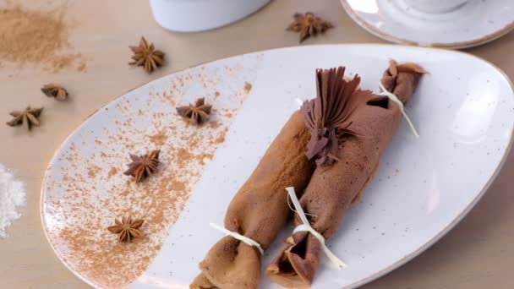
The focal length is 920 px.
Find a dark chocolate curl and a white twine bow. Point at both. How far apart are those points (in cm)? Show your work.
Dark chocolate curl: pixel (330, 113), depth ≈ 50.2 cm
White twine bow: pixel (311, 230), depth ≈ 48.3 cm
Gap across the image ≈ 6.3 cm
Depth gap = 50.2 - 48.3 = 1.9 cm
Distance = sqrt(gap across the image^2 + depth gap^2) = sqrt(6.3^2 + 1.9^2) = 6.6 cm
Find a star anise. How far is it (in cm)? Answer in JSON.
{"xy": [308, 25], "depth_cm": 62.6}
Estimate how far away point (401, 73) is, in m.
0.547
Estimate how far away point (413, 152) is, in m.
0.533
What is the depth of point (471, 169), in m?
0.508
